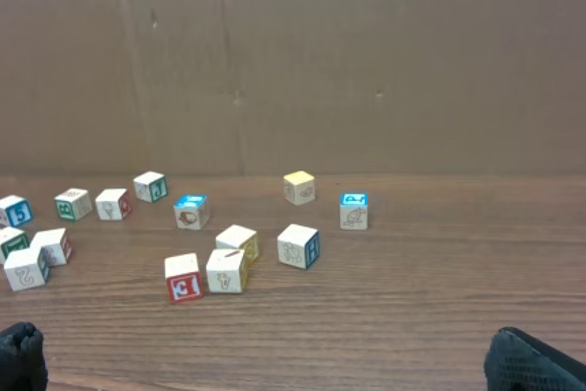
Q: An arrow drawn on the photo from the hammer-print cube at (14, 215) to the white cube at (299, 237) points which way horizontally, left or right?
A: Right
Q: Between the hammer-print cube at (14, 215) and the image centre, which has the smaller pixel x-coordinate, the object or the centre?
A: The object
